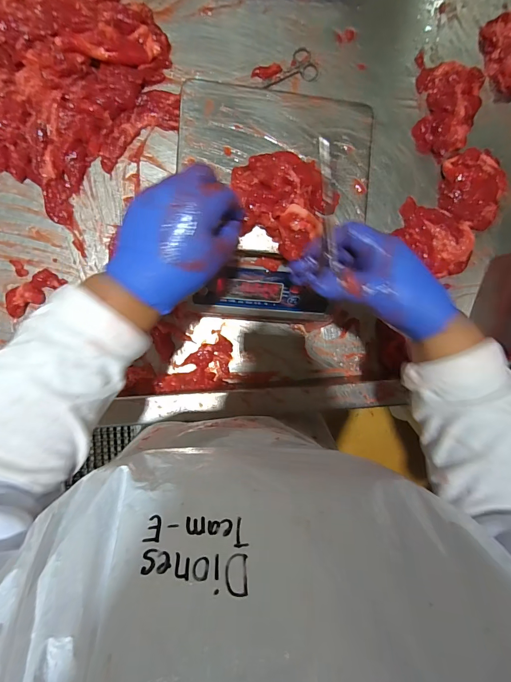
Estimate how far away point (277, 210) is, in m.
0.368
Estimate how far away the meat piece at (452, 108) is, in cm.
54.5
